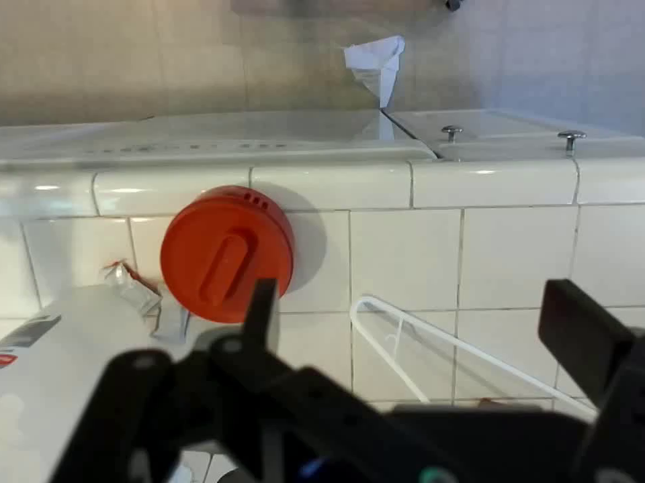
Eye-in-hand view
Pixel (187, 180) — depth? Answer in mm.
506 mm

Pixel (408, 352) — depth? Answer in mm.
550 mm

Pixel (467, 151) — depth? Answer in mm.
552 mm

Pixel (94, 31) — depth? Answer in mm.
1086 mm

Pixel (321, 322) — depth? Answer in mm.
545 mm

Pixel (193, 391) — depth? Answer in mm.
110 mm

